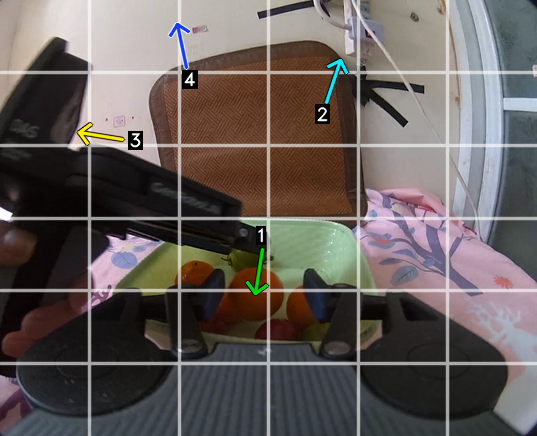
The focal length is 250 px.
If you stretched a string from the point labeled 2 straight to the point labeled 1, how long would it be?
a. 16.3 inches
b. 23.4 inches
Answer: a
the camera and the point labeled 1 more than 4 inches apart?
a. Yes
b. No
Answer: a
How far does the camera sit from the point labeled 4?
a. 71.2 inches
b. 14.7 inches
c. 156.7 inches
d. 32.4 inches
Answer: b
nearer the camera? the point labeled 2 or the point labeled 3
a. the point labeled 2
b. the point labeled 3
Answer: a
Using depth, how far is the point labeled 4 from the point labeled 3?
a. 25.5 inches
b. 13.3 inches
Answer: b
